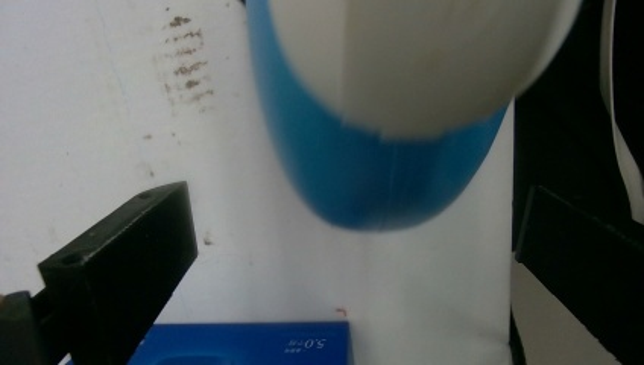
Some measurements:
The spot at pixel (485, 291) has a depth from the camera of 11.1 in.
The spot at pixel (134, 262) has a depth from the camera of 2.8 in.
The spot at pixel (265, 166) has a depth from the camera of 10.7 in.
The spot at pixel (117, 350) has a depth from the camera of 2.6 in.
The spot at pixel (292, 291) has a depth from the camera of 11.8 in.
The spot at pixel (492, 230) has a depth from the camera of 10.5 in.
